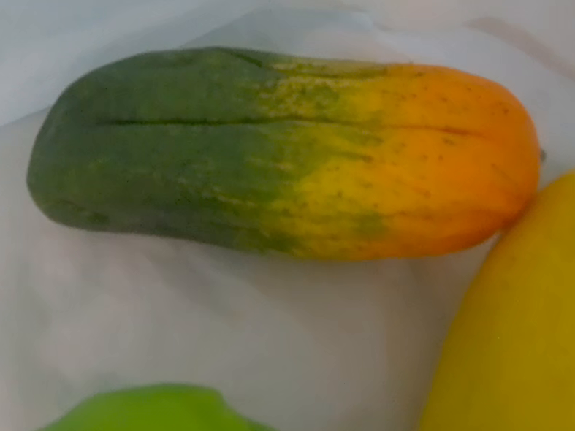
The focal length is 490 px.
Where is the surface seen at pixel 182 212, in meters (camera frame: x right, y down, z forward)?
(-0.025, -0.001, 0.113)

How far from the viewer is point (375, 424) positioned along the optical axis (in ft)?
0.442

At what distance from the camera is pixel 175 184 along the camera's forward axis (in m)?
0.112

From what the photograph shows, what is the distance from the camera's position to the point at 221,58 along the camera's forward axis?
0.122 meters

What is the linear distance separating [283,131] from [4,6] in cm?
12.8

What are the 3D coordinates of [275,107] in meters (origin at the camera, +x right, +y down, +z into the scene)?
(-0.004, -0.024, 0.117)

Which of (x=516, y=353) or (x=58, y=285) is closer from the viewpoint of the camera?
(x=516, y=353)

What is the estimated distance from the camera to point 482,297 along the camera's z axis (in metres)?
0.122

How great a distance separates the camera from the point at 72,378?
0.121 meters

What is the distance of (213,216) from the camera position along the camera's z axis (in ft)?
0.371

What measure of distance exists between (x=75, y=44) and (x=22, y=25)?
0.023 metres

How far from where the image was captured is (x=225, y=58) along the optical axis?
0.402 ft

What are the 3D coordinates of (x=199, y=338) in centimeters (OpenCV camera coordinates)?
(-2.4, 3.2, 13.2)

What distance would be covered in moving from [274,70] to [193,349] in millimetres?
71

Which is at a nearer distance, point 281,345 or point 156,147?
point 156,147

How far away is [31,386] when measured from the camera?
118 mm

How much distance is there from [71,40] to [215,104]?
0.084m

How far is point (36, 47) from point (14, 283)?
3.30 inches

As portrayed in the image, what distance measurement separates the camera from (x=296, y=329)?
0.459 ft

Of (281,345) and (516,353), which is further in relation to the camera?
(281,345)
